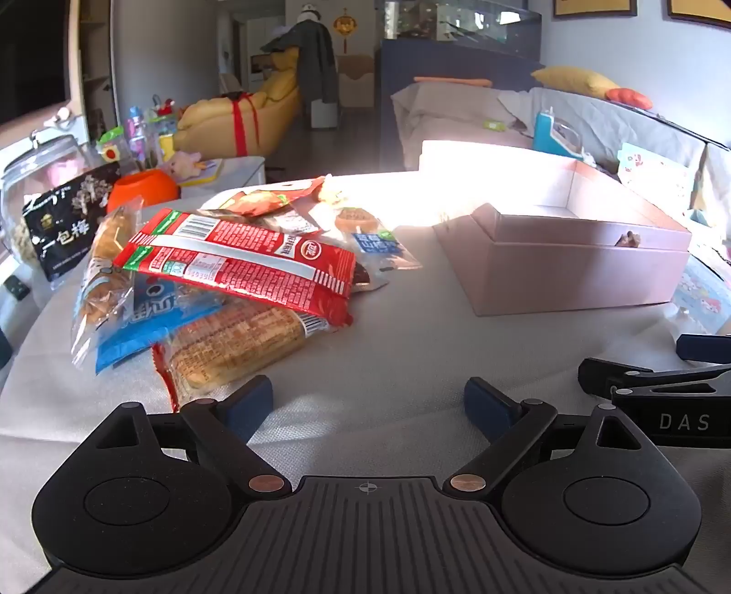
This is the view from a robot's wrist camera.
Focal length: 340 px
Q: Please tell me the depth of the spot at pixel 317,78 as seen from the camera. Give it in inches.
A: 59.7 in.
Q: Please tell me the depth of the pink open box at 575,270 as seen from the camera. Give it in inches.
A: 7.3 in.
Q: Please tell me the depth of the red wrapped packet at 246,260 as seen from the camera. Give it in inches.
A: 7.0 in.
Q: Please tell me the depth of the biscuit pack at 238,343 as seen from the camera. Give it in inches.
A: 6.1 in.
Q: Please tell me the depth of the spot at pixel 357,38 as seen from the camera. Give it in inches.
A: 156.2 in.
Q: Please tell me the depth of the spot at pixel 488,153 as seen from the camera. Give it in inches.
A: 14.1 in.
